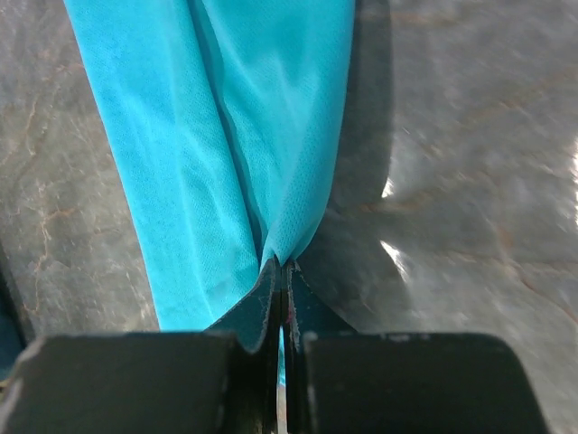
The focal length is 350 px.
**Okay, how far behind the point at <255, 131> does the point at <97, 99> sit? Use cm.**
by 6.0 cm

**How far does the point at <436, 104> lie from the point of view of this shot? Use cm.**
Maybe 14.4 cm.

**Quick one: depth of the point at <106, 115>? Use cm.**
About 24.8 cm.

